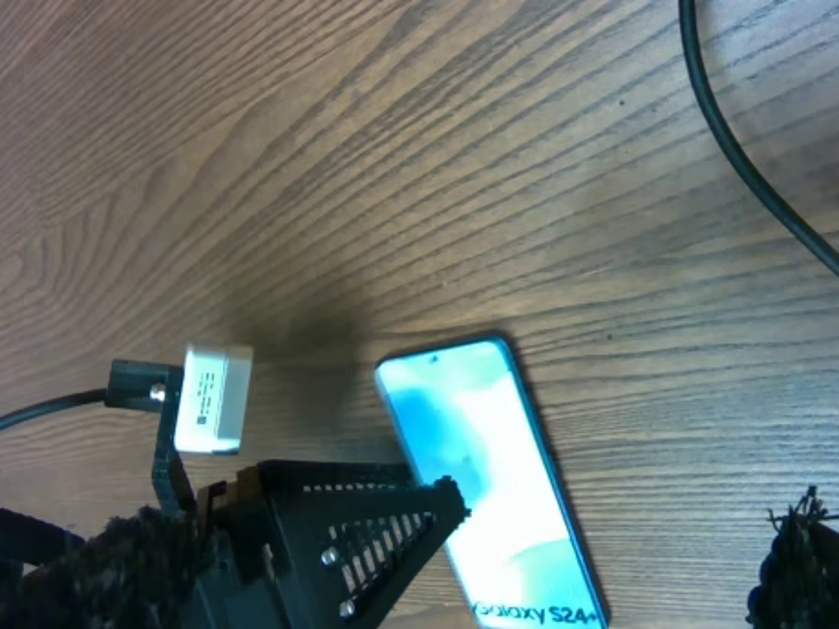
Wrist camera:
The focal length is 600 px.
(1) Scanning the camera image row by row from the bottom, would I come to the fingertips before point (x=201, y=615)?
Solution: no
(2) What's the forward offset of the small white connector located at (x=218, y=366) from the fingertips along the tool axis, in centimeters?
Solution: 12.3 centimeters
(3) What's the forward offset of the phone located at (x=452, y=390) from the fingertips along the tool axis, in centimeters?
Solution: 16.2 centimeters
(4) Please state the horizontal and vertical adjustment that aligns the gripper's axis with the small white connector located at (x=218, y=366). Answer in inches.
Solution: 4.0 inches left; 1.4 inches down
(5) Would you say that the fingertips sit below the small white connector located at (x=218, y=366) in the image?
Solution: yes
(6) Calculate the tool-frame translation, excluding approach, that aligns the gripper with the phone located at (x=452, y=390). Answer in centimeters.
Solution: 1.7 centimeters left; 6.8 centimeters down
